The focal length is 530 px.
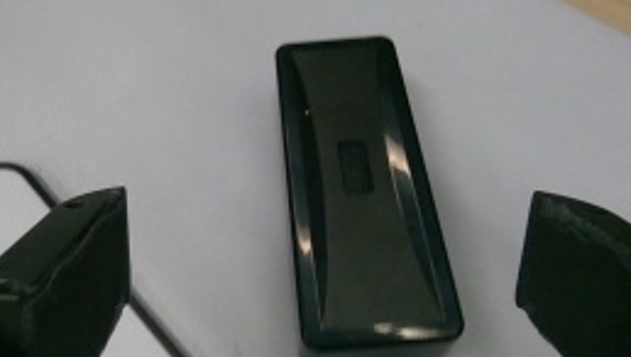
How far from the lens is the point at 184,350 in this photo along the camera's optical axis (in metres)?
0.182

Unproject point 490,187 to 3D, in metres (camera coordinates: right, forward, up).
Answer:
(0.069, 0.219, -0.003)

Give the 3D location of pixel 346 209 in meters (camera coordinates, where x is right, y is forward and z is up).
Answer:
(0.010, 0.182, -0.010)

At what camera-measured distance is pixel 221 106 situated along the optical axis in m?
0.238

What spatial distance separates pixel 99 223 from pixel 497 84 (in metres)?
0.209

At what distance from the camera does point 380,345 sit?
165 mm

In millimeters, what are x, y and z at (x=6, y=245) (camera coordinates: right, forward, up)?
(-120, 196, -26)

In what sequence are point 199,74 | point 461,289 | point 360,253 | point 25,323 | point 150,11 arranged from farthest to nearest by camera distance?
point 150,11
point 199,74
point 461,289
point 360,253
point 25,323

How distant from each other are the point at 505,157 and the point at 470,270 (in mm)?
54

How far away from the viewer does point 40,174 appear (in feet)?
0.713

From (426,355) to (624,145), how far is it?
12.7cm

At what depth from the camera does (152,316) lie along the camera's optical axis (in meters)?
0.187

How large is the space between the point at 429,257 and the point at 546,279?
8.2 centimetres

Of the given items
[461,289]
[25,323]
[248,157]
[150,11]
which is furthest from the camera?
[150,11]

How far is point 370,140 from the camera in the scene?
19.6 centimetres

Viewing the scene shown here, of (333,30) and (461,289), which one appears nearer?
(461,289)

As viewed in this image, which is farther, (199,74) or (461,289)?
(199,74)

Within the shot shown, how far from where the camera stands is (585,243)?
8.4cm

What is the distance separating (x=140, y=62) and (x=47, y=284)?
207mm

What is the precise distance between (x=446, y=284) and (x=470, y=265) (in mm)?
35

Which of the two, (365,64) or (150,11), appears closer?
(365,64)

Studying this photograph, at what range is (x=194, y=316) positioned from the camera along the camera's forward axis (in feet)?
0.617

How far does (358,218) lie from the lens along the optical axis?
0.180 m
